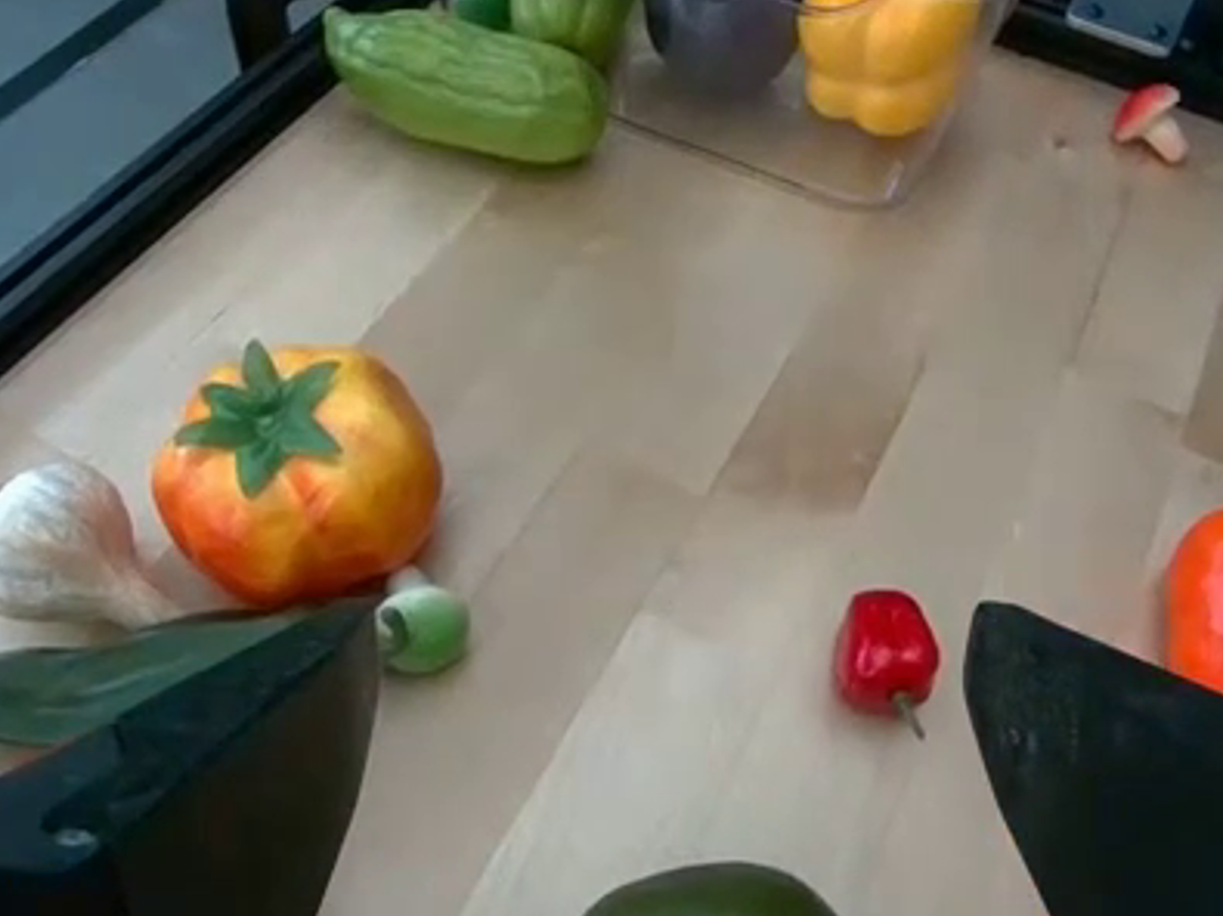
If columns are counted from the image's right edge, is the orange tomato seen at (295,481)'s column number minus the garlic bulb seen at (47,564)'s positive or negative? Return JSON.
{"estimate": "negative"}
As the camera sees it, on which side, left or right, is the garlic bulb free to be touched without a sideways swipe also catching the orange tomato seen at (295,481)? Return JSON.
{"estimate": "left"}
